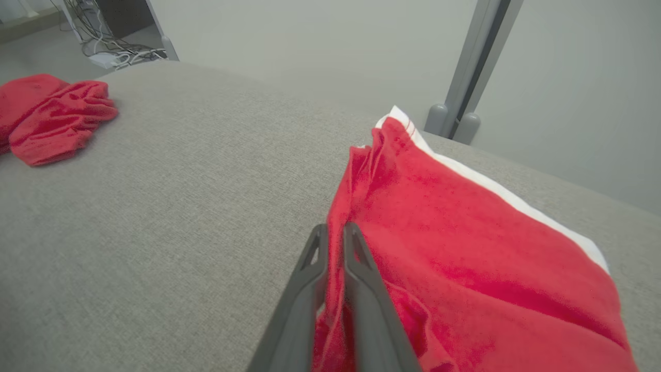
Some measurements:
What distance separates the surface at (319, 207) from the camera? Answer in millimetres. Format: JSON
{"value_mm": 210}
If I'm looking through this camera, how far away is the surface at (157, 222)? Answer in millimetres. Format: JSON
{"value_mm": 201}
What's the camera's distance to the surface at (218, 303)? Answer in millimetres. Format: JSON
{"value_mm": 161}
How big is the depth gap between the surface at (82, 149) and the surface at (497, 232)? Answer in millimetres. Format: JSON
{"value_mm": 115}
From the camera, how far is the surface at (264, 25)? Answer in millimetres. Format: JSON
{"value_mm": 662}
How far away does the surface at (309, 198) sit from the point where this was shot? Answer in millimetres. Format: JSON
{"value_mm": 216}
